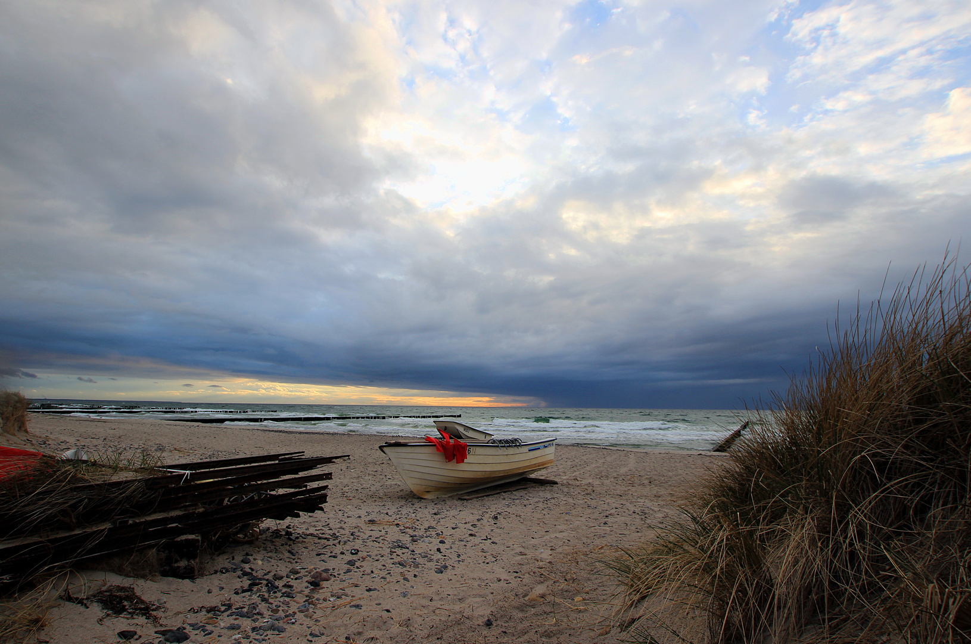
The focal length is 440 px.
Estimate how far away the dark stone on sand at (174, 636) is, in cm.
308.8
